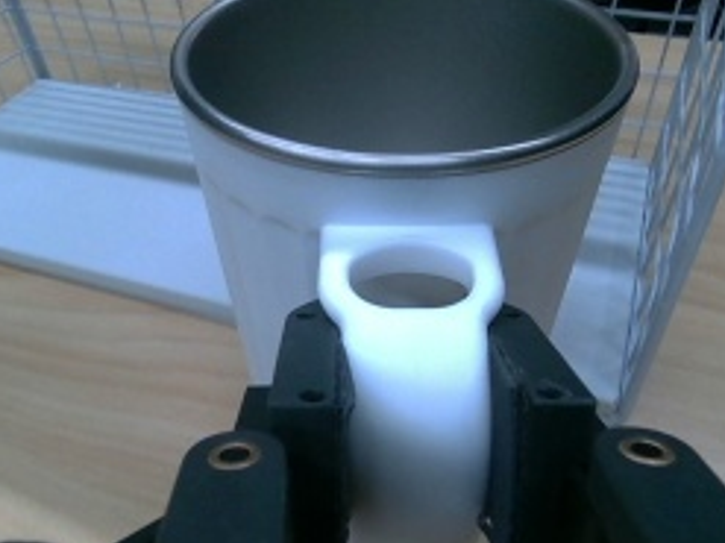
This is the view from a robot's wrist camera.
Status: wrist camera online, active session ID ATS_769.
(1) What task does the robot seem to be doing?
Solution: It seems to be picking up or moving a white mug near a dish rack or wire basket.
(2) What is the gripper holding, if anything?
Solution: The gripper is holding the white handle of a mug between its black jaws.
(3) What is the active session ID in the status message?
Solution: ATS_769
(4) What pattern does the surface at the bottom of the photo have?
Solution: It has a light brown wood-grain pattern.
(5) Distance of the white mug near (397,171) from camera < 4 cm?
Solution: No
